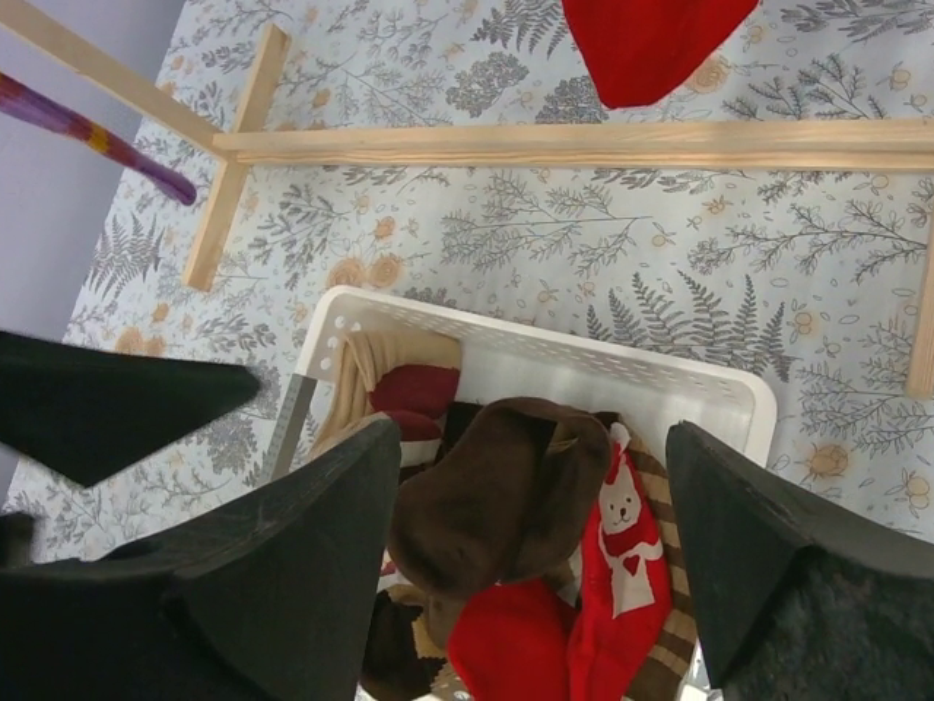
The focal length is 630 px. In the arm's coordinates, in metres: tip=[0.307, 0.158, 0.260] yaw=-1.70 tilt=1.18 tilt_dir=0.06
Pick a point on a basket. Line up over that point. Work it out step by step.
Basket: at (568, 343)
Going straight down, the gripper lands at: (717, 490)
Error right in the picture ~ -0.058 m
Error up in the picture ~ 0.074 m
Picture right, in the arm's axes = (cos(yaw), sin(yaw)) = (cos(-1.70), sin(-1.70)) = (-0.129, -0.992)
Picture up, in the arm's axes = (-sin(yaw), cos(yaw)) = (0.992, -0.129)
Move = error right * picture right + error up * picture up = -0.058 * (-0.129, -0.992) + 0.074 * (0.992, -0.129) = (0.081, 0.048) m
Goal = tip + move = (0.307, 0.158) + (0.081, 0.048) = (0.388, 0.206) m
Distance to move = sqrt(0.081**2 + 0.048**2) = 0.094 m
Lined up before the move (within 0.02 m)? 0.094 >= 0.02, so no
